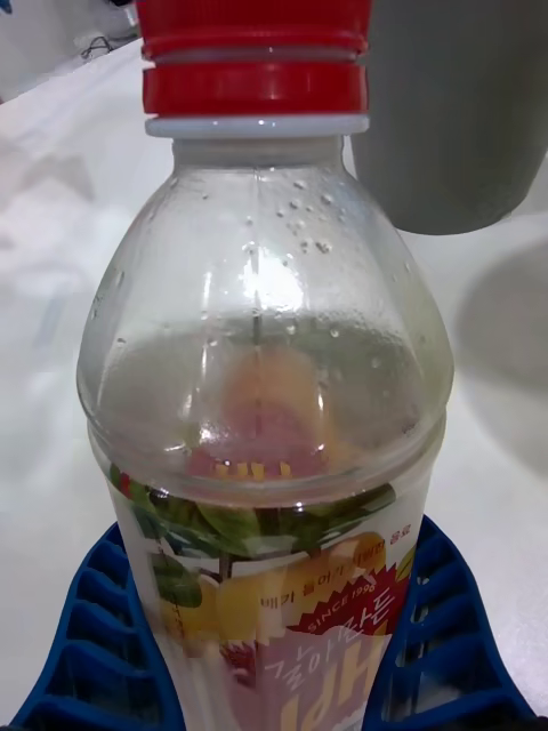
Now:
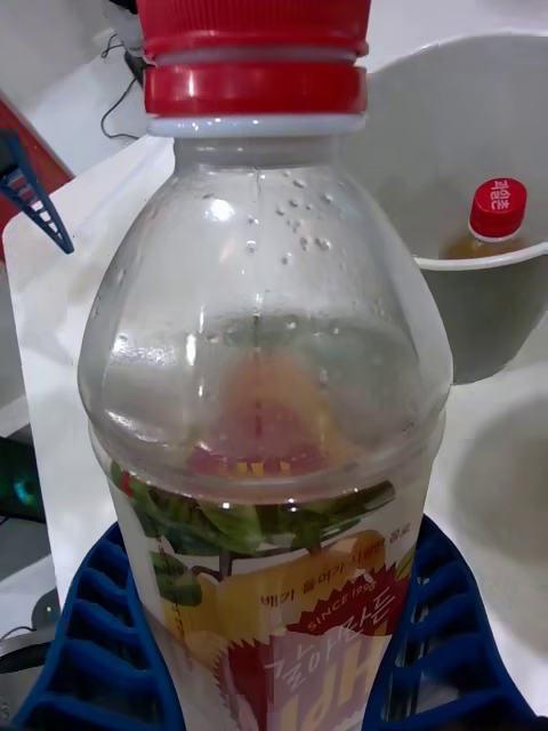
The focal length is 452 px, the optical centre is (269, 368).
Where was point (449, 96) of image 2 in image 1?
out of view
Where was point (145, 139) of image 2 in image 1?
[117, 53]
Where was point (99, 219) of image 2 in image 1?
[60, 119]
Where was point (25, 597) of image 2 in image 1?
out of view
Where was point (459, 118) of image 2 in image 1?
out of view
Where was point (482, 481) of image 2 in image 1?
[490, 321]
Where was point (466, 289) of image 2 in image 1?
out of view
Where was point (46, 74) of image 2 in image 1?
[23, 68]
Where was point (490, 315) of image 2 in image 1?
[515, 42]
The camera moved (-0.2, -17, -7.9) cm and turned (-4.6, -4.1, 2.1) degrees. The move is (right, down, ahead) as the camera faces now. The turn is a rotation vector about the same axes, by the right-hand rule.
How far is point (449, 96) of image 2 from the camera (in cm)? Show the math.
In image 1: out of view, so can't triangulate
Depth ≈ 35.4 cm
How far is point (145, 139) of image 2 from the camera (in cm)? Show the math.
In image 1: (117, 53)
Lens distortion: too large to triangulate
Depth ≈ 78.8 cm
